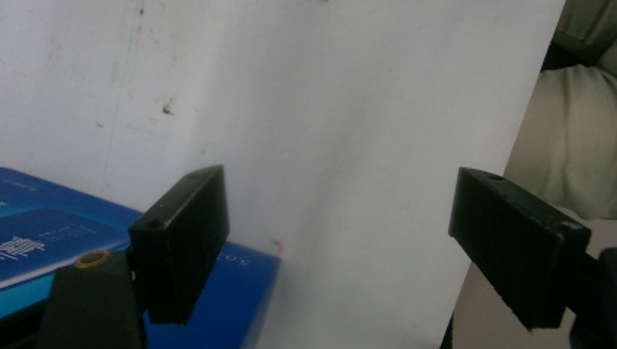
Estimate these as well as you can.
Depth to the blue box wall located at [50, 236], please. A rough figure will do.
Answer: 18 cm from the camera.
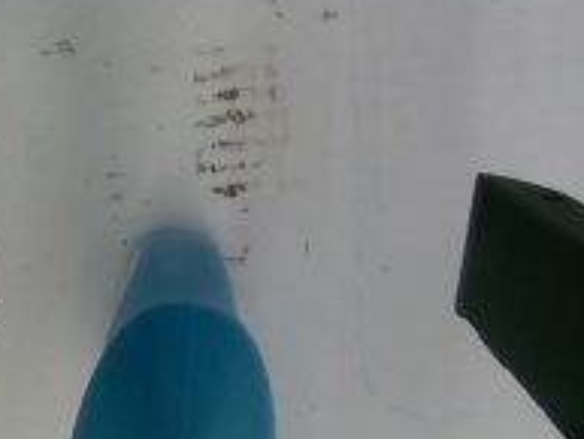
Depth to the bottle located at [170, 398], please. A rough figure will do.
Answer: 16 cm from the camera.
